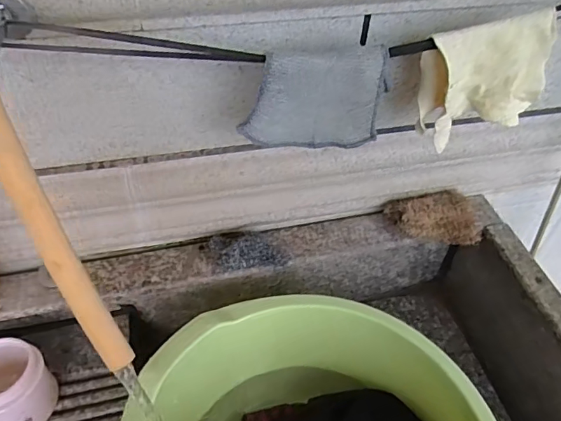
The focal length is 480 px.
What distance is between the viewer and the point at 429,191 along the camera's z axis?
69.2cm

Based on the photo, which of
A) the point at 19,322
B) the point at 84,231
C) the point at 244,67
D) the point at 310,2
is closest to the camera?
the point at 310,2

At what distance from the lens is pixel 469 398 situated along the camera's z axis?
1.787 ft

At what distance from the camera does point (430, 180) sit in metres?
0.682

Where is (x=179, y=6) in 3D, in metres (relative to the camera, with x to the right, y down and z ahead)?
(-0.086, -0.174, 0.413)

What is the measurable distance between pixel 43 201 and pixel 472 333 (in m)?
0.720

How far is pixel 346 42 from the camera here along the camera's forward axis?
50.1 centimetres

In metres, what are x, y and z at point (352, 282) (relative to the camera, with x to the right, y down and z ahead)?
(0.118, 0.118, 0.800)

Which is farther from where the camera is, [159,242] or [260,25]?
[159,242]

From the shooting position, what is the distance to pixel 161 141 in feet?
1.758

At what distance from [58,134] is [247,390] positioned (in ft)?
1.362

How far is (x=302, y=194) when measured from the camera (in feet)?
2.083

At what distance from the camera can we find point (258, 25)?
464 millimetres

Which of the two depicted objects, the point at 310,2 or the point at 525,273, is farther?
the point at 525,273

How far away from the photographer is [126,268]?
2.046 feet

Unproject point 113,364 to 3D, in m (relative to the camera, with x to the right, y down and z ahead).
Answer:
(-0.138, 0.127, 0.400)

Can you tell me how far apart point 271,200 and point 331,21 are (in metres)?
0.240

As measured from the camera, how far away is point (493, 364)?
0.769m

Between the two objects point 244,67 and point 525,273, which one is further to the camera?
point 525,273

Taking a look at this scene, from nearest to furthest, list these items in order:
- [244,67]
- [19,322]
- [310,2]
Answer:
1. [310,2]
2. [244,67]
3. [19,322]

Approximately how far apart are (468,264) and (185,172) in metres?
0.477

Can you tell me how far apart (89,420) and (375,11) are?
0.558 metres

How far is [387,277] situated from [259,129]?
1.464 ft
